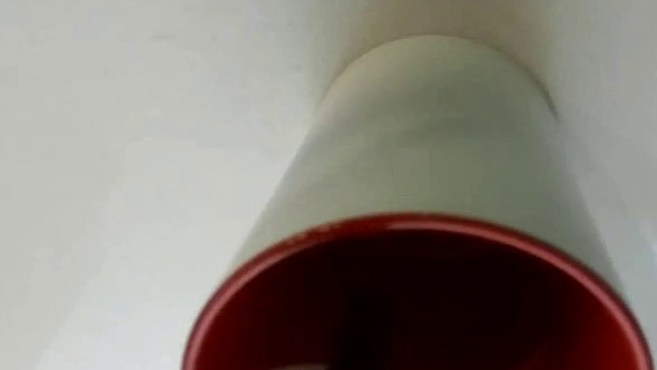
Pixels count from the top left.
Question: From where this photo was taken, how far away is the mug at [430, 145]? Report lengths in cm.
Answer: 15.3

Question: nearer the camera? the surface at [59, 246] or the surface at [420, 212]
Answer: surface at [420, 212]

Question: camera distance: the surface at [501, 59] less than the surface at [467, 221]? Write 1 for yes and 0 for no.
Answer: 0

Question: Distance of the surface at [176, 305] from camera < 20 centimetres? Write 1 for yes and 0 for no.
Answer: 0

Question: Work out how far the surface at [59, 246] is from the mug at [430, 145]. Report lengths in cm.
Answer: 16.5

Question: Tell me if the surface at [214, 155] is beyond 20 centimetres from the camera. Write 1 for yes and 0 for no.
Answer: 1

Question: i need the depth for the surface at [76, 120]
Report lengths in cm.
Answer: 25.3

